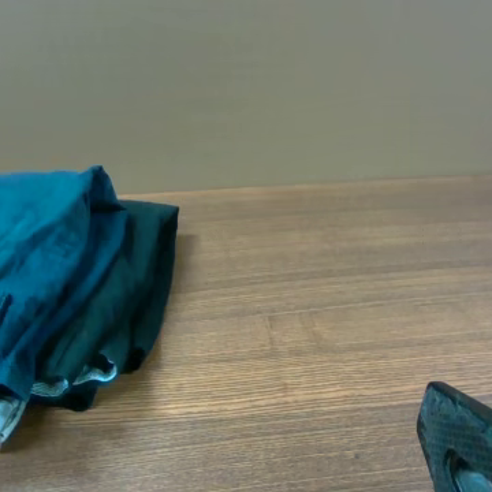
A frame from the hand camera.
fingertip-to-teal-blue garment seen at <100, 349> lateral offset (meters)	left by 0.07
jaw tips to the teal-blue garment seen at <100, 349> forward along the gripper's pointing direction (meters)	0.16
